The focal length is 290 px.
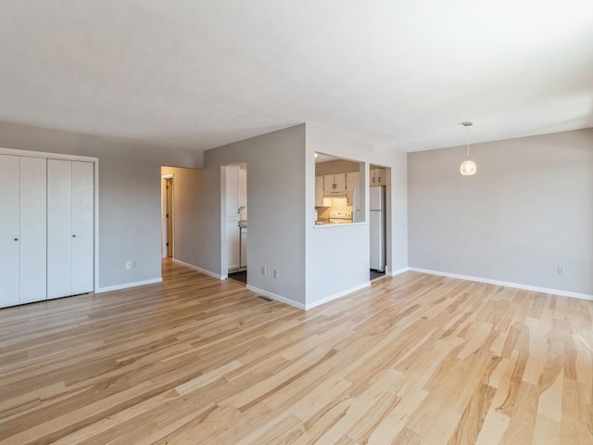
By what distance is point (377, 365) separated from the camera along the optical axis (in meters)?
2.49

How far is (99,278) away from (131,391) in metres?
3.18

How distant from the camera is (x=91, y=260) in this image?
4.54 m

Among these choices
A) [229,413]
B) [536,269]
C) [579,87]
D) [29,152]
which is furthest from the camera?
[536,269]

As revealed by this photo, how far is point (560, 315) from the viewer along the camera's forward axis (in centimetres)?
361

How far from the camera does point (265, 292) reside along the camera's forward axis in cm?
446

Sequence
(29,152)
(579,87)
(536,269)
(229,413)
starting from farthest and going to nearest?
1. (536,269)
2. (29,152)
3. (579,87)
4. (229,413)

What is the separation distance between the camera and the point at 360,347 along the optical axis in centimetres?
281

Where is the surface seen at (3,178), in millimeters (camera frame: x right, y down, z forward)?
(-3898, -585, 3793)

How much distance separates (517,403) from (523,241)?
3.63 m

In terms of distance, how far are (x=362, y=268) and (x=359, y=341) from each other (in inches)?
77.6

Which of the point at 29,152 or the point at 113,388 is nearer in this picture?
the point at 113,388

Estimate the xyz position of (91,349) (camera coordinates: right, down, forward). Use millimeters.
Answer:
(-1992, 1227, 2770)

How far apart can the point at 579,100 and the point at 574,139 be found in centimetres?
162

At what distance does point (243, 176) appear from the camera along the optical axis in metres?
6.30

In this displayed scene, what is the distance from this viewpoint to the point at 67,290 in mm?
4328

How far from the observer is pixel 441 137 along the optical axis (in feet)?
15.6

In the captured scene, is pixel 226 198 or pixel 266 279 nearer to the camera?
pixel 266 279

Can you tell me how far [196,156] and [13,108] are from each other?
2817 millimetres

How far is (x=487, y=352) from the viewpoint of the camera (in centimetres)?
271

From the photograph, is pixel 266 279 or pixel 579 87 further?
pixel 266 279

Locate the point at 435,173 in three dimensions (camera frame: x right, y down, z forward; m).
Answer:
(2.77, -0.97, 5.71)

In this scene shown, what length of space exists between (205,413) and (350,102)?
3.10m
